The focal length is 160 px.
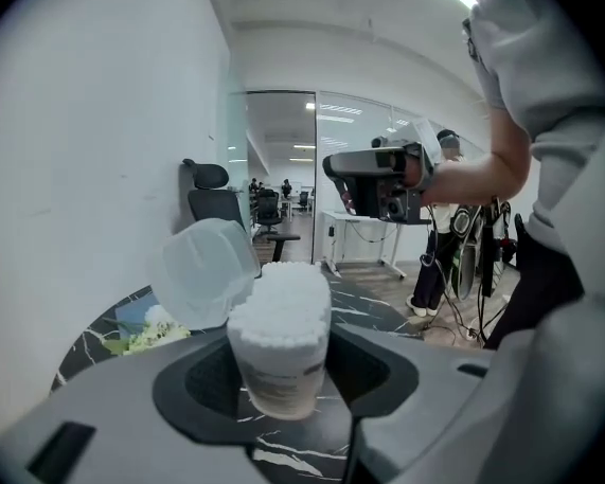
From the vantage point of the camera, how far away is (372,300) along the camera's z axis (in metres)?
0.417

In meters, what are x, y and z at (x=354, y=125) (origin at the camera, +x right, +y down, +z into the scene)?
(0.746, -1.626, 1.948)

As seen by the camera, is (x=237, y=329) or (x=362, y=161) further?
(x=362, y=161)

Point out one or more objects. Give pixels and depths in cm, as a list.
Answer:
- container (279,337): 5.4 cm

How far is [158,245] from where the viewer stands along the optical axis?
505 millimetres

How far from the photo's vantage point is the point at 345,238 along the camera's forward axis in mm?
1896

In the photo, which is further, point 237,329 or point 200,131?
point 200,131

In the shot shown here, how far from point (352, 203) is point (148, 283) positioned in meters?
0.707

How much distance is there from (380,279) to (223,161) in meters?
2.250

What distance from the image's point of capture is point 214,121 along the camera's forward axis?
0.974m

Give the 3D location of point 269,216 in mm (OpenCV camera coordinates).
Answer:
(-730, -577, 3519)

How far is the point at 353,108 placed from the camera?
1863 millimetres

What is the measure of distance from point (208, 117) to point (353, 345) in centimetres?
140.4

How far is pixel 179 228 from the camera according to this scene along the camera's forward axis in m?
0.661

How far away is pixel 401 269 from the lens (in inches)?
90.34

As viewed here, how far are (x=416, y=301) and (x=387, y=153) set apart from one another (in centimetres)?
180.0

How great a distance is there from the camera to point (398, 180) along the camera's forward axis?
8.45 inches

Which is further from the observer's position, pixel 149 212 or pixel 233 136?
pixel 233 136
